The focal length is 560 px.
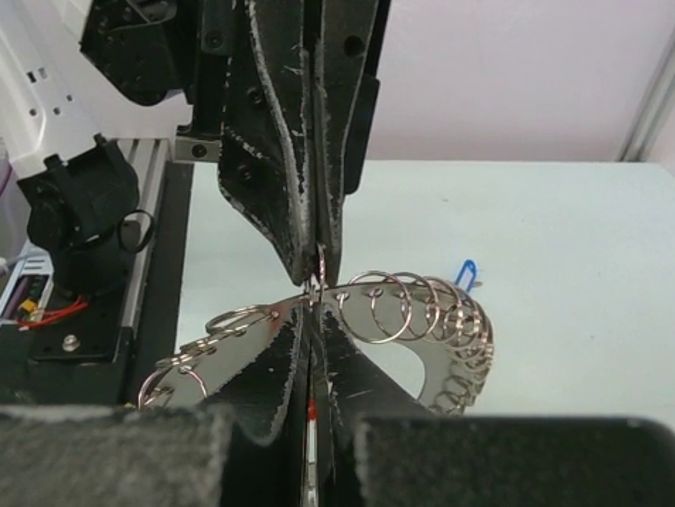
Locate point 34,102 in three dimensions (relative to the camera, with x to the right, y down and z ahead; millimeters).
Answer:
(-233, -116, 412)

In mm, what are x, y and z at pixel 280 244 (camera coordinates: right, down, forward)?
(-19, -3, 182)

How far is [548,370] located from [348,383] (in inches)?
18.78

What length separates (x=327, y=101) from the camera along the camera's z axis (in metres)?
0.184

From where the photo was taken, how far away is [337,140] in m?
0.181

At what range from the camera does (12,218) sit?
61.3 centimetres

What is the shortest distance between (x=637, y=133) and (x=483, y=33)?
0.314m

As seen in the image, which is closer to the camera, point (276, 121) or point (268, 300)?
point (276, 121)

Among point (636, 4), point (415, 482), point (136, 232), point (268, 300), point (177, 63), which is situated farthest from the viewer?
point (636, 4)

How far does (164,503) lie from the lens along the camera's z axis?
3.1 cm

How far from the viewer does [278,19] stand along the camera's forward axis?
18.2 centimetres

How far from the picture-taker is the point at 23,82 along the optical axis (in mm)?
406

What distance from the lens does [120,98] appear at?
0.735 meters

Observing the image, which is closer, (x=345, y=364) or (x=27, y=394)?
(x=345, y=364)

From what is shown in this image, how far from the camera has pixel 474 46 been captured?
0.761 meters

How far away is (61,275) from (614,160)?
836 millimetres

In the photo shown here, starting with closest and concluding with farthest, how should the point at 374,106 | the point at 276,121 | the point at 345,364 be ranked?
the point at 345,364
the point at 276,121
the point at 374,106

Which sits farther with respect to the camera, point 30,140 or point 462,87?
point 462,87

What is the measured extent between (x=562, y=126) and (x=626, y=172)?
0.375ft

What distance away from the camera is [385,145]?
0.836 meters

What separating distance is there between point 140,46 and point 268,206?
6.19 inches

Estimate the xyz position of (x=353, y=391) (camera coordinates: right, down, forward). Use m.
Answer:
(0.002, 0.022, 0.087)

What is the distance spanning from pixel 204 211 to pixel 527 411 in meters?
0.414
